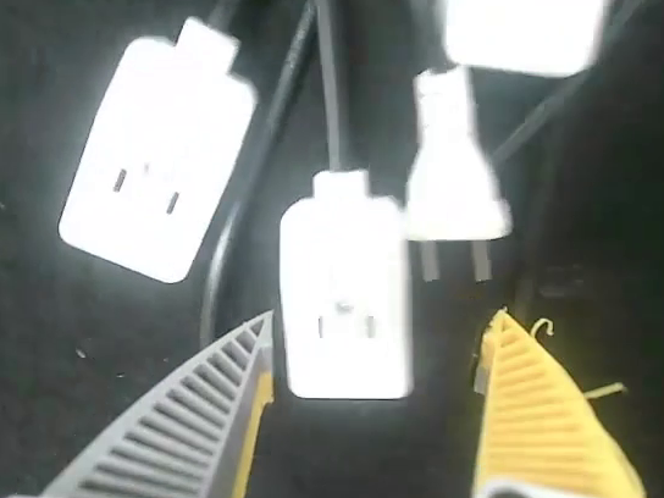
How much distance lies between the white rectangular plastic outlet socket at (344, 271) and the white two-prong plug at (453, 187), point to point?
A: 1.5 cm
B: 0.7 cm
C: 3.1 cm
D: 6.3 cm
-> C
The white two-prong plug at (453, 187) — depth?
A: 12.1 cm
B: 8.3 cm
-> A
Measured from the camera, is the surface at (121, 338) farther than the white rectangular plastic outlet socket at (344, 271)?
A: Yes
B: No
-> A
